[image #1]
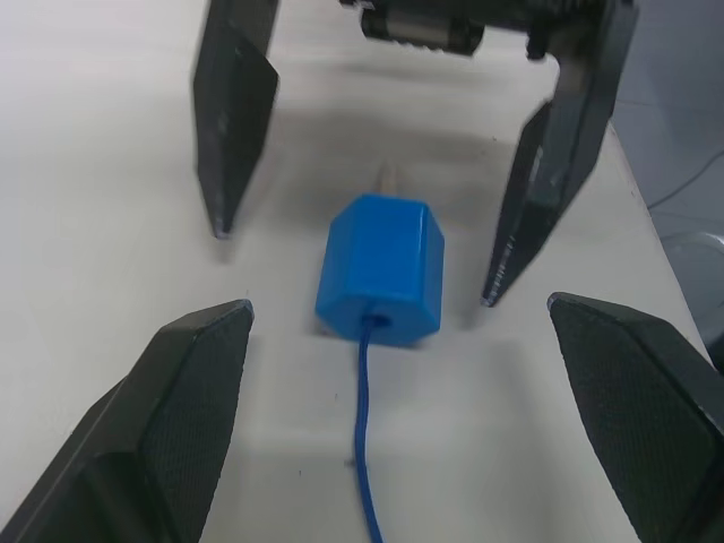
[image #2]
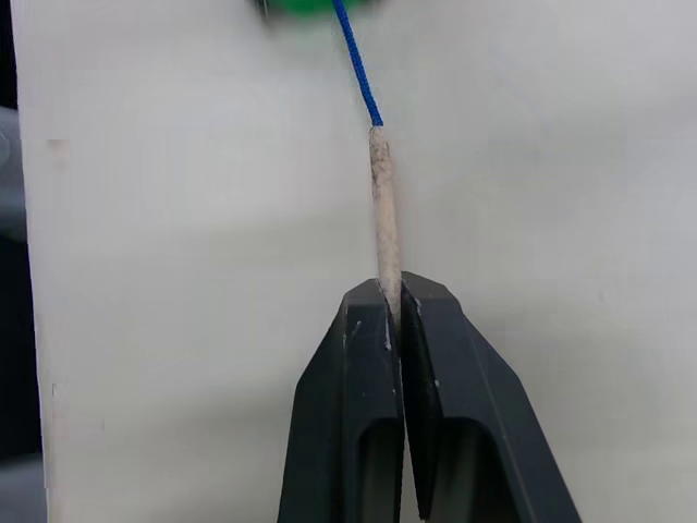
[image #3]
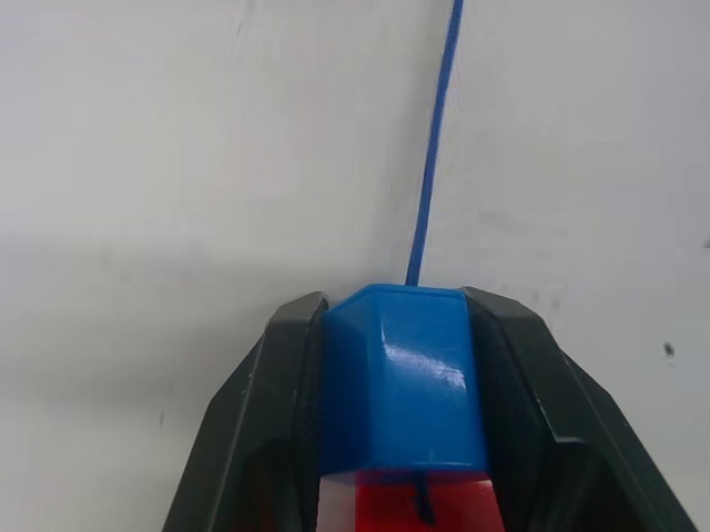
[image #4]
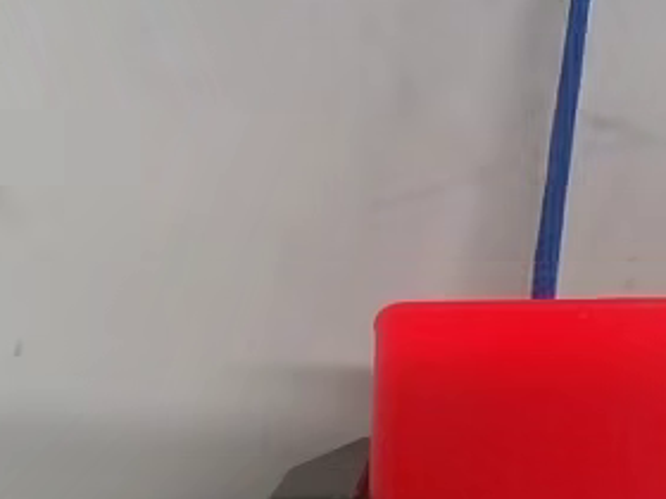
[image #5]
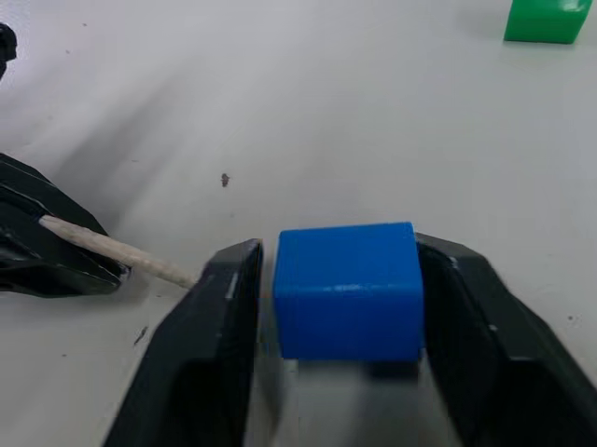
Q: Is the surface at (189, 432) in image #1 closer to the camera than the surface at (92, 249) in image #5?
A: yes
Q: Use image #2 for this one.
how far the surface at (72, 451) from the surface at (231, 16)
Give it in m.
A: 0.127
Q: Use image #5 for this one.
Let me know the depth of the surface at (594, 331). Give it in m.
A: 0.081
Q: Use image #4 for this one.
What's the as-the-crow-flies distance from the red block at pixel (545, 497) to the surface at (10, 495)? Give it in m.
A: 0.066
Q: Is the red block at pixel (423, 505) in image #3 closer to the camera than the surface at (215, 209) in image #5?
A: yes
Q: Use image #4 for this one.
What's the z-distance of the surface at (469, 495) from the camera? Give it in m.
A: 0.073
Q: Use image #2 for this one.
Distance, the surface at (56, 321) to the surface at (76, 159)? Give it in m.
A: 0.046
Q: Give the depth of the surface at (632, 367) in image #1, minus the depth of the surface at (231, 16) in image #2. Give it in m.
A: -0.060
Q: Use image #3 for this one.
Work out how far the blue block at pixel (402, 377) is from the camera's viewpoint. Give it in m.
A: 0.072
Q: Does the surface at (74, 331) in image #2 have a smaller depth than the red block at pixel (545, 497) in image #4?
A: no
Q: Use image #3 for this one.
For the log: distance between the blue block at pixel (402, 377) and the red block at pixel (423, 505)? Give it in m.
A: 0.028
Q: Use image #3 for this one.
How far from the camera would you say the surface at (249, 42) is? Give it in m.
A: 0.113
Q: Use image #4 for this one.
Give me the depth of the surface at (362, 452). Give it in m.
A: 0.087
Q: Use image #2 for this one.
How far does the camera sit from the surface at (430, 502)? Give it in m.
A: 0.067
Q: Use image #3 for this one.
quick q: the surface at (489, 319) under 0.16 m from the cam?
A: yes
